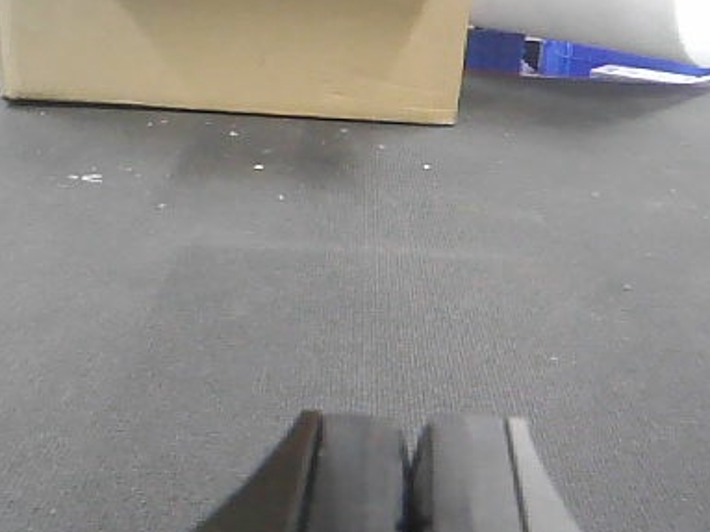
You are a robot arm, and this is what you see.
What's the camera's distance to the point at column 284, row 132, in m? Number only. 0.870
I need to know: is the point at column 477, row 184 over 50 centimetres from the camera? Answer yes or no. yes
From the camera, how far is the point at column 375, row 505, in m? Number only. 0.095
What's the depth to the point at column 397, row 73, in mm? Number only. 921
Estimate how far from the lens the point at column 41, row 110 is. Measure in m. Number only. 0.881
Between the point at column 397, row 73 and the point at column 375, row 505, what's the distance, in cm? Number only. 85.5
